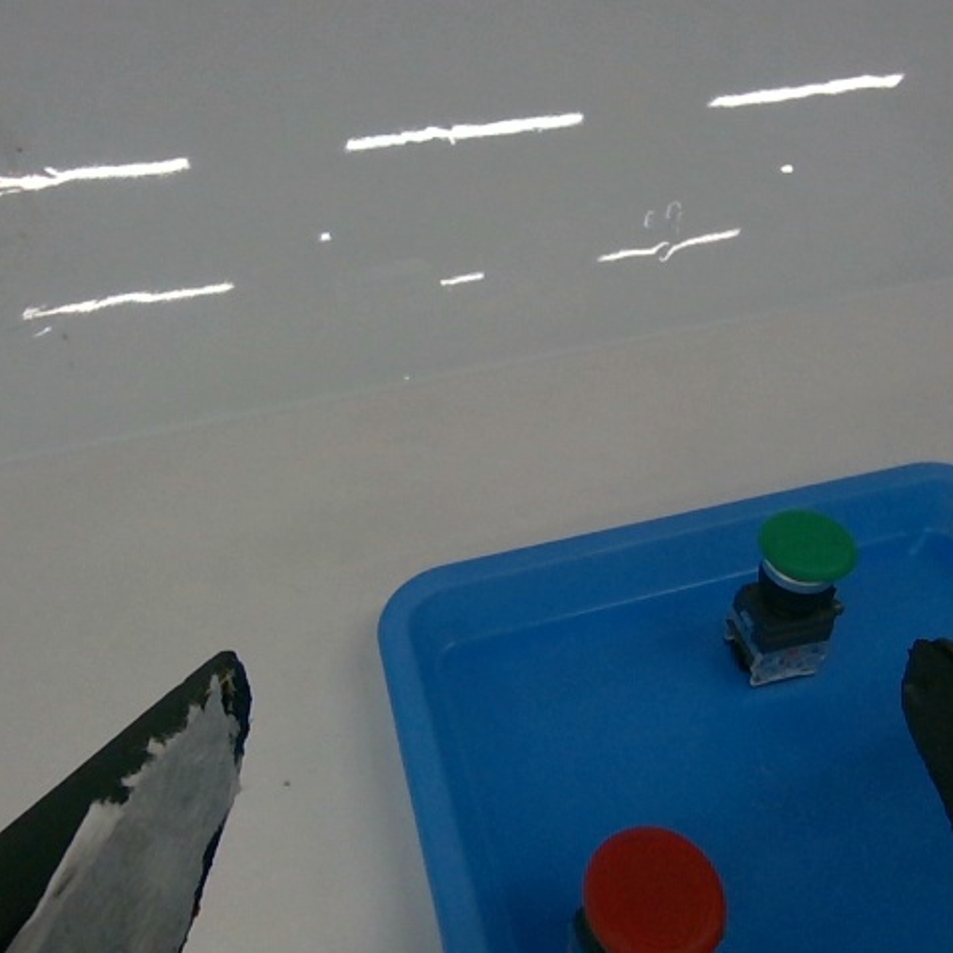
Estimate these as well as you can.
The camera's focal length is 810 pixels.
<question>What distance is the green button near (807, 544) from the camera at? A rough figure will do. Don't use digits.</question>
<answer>thirty-one centimetres</answer>
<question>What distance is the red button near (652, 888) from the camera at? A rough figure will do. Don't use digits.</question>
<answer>twenty-one centimetres</answer>
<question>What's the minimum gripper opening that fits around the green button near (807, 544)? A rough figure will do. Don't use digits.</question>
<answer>four centimetres</answer>
